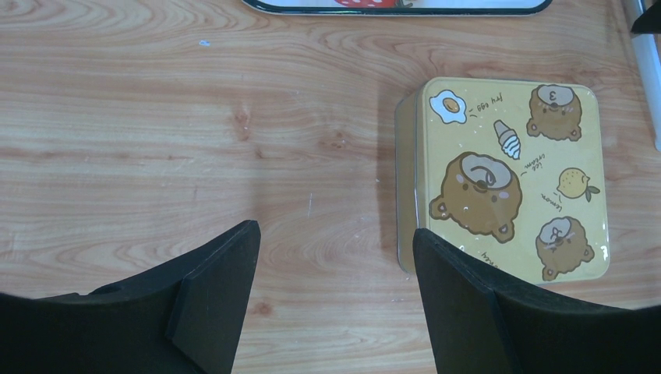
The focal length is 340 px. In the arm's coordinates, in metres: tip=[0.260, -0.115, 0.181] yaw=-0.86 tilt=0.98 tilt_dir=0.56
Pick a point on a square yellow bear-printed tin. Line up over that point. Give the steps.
Square yellow bear-printed tin: at (501, 160)
Going straight down, the gripper lands at: (297, 224)
Gap right in the image ~ 0.171 m
Gap up in the image ~ 0.059 m
Image right, in the arm's axes = (cos(yaw), sin(yaw)) = (cos(-0.86), sin(-0.86)) = (0.652, -0.758)
Image up, in the arm's axes = (-sin(yaw), cos(yaw)) = (0.758, 0.652)
Move = gap right * image right + gap up * image up = 0.171 * (0.652, -0.758) + 0.059 * (0.758, 0.652) = (0.156, -0.091) m
Goal = tip + move = (0.260, -0.115) + (0.156, -0.091) = (0.416, -0.206) m
Distance to move = sqrt(0.156**2 + (-0.091)**2) = 0.181 m
Already lined up (within 0.02 m)? 0.181 >= 0.02, so no
